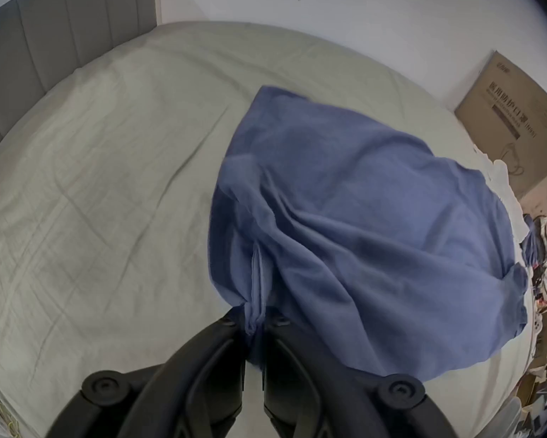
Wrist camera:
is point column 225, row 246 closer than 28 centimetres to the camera Yes.
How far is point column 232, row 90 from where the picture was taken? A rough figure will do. 23 centimetres.
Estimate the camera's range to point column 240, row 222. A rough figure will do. 15 centimetres.
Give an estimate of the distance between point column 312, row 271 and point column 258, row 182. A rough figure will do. 8 centimetres.
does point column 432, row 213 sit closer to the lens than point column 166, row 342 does No.
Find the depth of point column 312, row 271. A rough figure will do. 14 centimetres.
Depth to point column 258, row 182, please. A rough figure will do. 17 centimetres.
